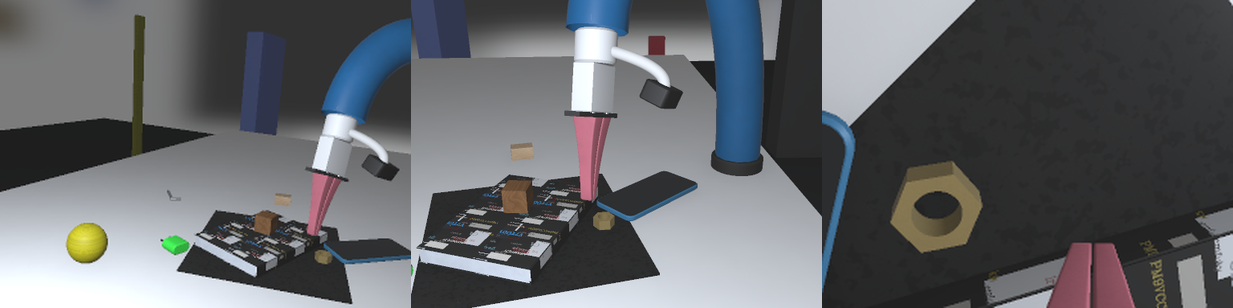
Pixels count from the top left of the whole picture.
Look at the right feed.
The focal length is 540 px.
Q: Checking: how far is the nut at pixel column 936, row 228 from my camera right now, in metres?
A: The nut at pixel column 936, row 228 sits about 0.189 metres away.
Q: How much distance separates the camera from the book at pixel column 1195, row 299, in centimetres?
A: It's 20.1 centimetres away.
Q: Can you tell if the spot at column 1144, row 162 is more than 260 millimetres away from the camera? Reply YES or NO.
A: NO
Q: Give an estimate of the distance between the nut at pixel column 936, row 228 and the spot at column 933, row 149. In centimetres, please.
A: My estimate is 2.7 centimetres.
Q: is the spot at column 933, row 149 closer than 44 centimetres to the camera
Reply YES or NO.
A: YES
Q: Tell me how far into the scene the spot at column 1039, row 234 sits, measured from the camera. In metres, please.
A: Roughly 0.205 metres.
